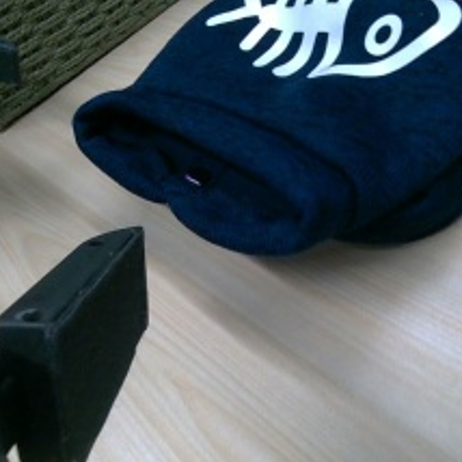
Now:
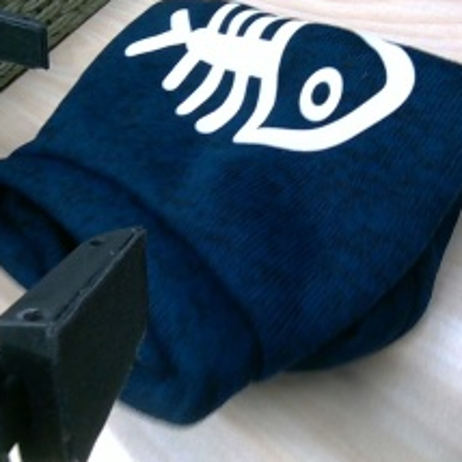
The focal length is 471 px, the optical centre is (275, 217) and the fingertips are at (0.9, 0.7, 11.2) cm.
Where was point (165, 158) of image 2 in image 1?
[252, 89]
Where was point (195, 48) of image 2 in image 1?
[266, 19]
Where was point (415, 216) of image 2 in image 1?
out of view
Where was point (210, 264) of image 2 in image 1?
[308, 141]
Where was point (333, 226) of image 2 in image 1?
[402, 121]
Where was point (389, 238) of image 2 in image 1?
[451, 121]
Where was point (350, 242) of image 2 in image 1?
[418, 129]
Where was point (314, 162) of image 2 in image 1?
[380, 83]
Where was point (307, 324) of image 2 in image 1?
[391, 180]
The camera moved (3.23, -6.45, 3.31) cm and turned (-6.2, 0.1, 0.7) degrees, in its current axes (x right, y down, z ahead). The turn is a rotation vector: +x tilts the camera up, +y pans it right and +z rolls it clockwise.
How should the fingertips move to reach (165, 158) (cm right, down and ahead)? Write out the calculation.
Match in image 1: (252, 89)
Lens distortion: small
With the camera's turn undone = (252, 89) rotated by (6.2, -0.1, -0.7) degrees = (248, 33)
Shift in y = 33 − 158 = -125 px
Pixels from centre = 33 − 217 = -184 px
Depth = (focal length × move down − pixels from centre × move ahead) / shift = (471 × (-6.45) − (-184) × 3.31) / (-125) = (-3037.95 − (-609.04)) / (-125) = -2428.91 / (-125) = 19.4 cm
Right of the camera = (x − centre x) × depth / focal length = (165 − 275) × 19.4 / 471 = -4.5 cm
Down from the camera = (y − centre y) × depth / focal length = (158 − 217) × 19.4 / 471 = -2.4 cm
Offset = (right, down, depth) − fingertips = (-4.5, -2.4, 19.4) − (0.9, 0.7, 11.2) = (-5.4, -3.1, 8.2) cm
Between the fingers? no
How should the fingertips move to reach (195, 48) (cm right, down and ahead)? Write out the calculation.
Match in image 1: (266, 19)
Lens distortion: small
With the camera's turn undone = (266, 19) rotated by (6.2, -0.1, -0.7) degrees = (262, -44)
Shift in y = -44 − 48 = -92 px
Pixels from centre = -44 − 217 = -261 px
Depth = (focal length × move down − pixels from centre × move ahead) / shift = (471 × (-6.45) − (-261) × 3.31) / (-92) = (-3037.95 − (-863.91)) / (-92) = -2174.04 / (-92) = 23.6 cm
Right of the camera = (x − centre x) × depth / focal length = (195 − 275) × 23.6 / 471 = -4.0 cm
Down from the camera = (y − centre y) × depth / focal length = (48 − 217) × 23.6 / 471 = -8.5 cm
Offset = (right, down, depth) − fingertips = (-4.0, -8.5, 23.6) − (0.9, 0.7, 11.2) = (-4.9, -9.2, 12.4) cm
Between the fingers? no
